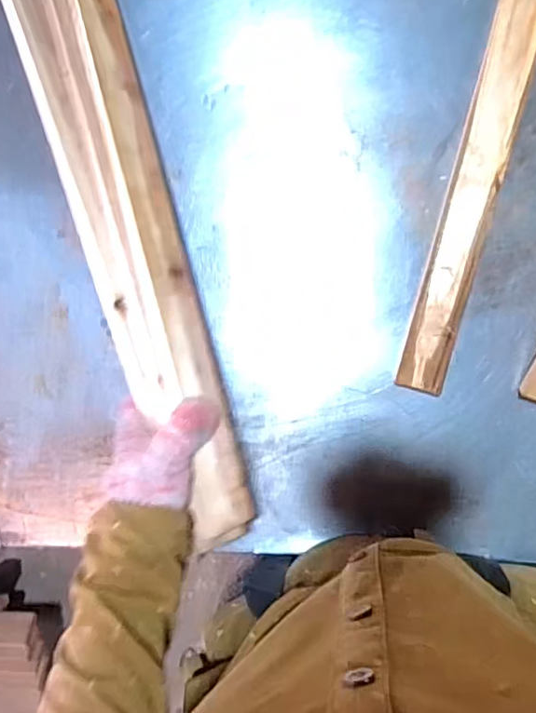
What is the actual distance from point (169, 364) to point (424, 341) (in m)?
0.208

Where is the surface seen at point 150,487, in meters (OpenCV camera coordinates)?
(-0.081, 0.090, 0.382)

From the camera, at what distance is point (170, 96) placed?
48.3 cm

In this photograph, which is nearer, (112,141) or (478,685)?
(478,685)

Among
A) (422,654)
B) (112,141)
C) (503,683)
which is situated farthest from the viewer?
(112,141)

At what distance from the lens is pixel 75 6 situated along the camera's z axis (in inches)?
17.58

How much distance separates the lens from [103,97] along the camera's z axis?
43.9 cm

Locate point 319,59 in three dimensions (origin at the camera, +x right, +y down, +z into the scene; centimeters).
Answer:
(4.4, -25.8, 48.4)

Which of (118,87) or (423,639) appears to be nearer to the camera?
(423,639)

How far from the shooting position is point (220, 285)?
0.495m

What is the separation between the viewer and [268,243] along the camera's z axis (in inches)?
19.56

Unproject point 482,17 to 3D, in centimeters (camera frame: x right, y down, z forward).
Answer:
(17.3, -27.6, 45.8)

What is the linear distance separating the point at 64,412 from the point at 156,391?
0.133 metres

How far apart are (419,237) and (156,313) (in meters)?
0.231

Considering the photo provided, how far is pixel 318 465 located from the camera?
0.490 metres

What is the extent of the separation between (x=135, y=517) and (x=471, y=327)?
0.308m

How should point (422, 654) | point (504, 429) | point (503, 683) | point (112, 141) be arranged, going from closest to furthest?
1. point (503, 683)
2. point (422, 654)
3. point (112, 141)
4. point (504, 429)

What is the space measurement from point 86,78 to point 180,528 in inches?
13.99

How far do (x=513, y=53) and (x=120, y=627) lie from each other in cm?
51.4

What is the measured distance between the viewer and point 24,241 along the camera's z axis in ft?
1.652

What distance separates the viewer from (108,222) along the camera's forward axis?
1.429 feet

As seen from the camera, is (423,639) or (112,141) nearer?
(423,639)

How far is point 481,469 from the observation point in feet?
1.585
